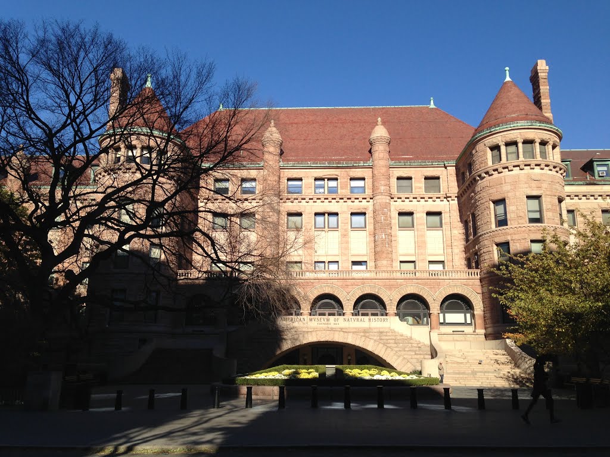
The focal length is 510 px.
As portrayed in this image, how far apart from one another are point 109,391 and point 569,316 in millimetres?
19583

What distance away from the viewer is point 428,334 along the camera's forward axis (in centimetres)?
3002

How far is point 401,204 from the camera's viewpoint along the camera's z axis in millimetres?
42812

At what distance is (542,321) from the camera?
1977 cm

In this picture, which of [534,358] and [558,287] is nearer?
[558,287]

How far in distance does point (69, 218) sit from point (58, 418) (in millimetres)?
6733

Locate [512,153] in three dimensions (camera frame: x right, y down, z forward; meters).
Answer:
(14.47, -5.23, 35.62)

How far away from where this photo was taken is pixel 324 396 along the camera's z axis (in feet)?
59.4

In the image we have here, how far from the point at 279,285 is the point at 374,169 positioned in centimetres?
1911

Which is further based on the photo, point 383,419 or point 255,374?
point 255,374

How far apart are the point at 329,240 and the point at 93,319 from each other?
1900cm

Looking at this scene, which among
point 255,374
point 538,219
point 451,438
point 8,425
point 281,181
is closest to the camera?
point 451,438

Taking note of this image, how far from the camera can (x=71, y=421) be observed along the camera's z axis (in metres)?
12.7

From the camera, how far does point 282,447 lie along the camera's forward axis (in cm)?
932

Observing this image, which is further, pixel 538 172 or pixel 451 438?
pixel 538 172

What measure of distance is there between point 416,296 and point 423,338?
8.44 m

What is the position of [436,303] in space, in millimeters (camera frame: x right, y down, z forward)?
(9489, 5401, 36812)

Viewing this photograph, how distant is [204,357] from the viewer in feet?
101

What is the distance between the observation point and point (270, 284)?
24953 mm

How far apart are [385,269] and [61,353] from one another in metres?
23.4

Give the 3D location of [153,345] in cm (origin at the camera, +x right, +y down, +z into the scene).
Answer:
(-945, 733, 3189)

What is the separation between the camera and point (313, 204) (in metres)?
43.6

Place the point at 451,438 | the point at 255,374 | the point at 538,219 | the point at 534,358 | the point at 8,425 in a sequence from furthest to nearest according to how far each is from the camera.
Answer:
the point at 538,219, the point at 534,358, the point at 255,374, the point at 8,425, the point at 451,438
